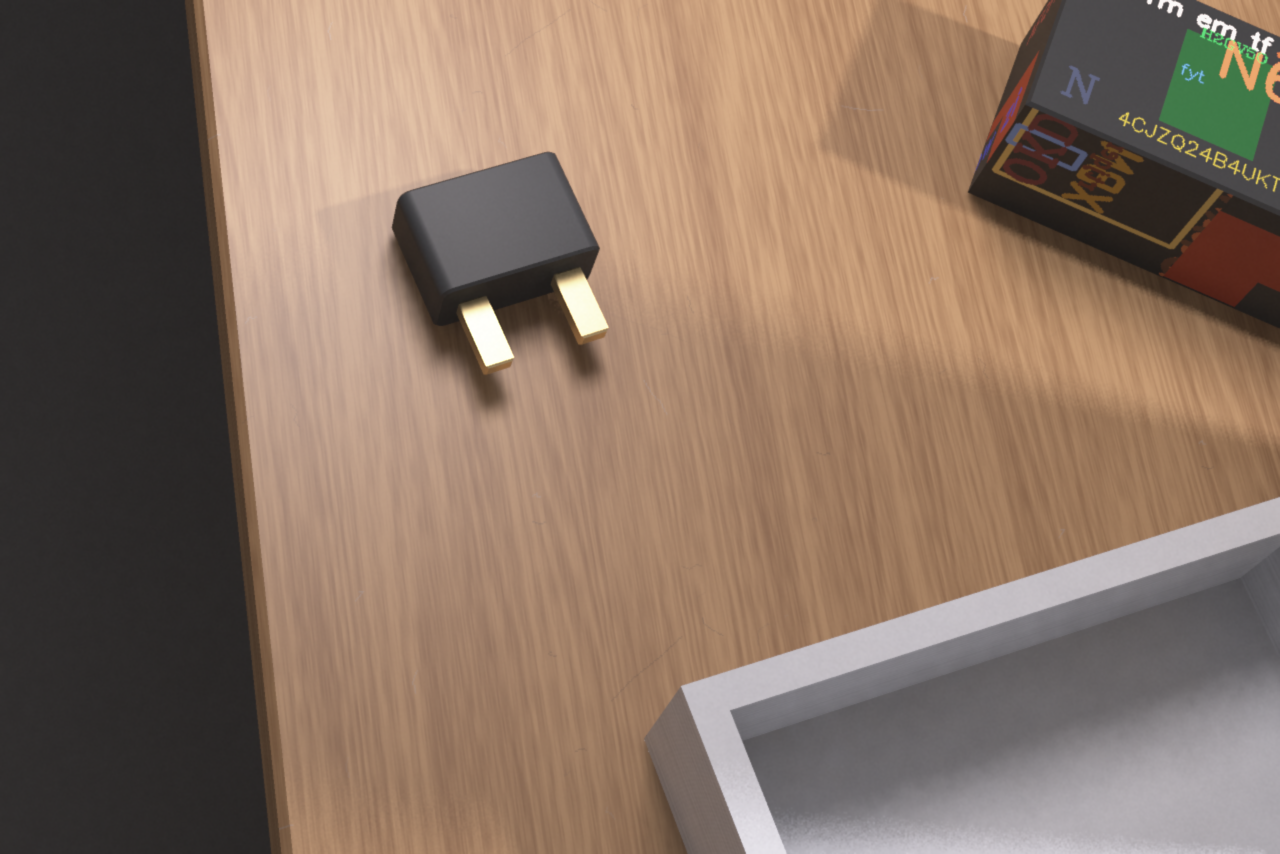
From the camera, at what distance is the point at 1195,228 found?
500 mm

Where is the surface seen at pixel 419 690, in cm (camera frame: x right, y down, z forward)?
(-4.4, 5.2, 44.4)

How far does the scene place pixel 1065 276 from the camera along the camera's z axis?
0.515 m

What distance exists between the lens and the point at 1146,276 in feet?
1.705

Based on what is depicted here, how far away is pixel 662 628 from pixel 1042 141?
0.138 m

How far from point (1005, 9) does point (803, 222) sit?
8.4 centimetres

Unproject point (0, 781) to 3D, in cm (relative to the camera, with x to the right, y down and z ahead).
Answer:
(-31.1, 17.2, 108.5)

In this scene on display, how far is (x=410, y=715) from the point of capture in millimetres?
442

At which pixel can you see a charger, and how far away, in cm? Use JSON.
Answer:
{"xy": [500, 250], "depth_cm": 46.9}

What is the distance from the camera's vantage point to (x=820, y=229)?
0.507 meters

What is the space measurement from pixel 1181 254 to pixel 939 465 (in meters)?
0.078

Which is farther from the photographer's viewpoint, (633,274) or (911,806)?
(633,274)

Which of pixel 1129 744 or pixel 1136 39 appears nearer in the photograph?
pixel 1129 744

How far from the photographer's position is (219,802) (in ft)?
3.614

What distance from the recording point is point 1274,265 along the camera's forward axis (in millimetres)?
501

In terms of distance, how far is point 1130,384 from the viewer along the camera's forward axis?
50.7 centimetres

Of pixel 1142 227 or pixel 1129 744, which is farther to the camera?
pixel 1142 227

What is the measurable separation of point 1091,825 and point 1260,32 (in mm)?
183
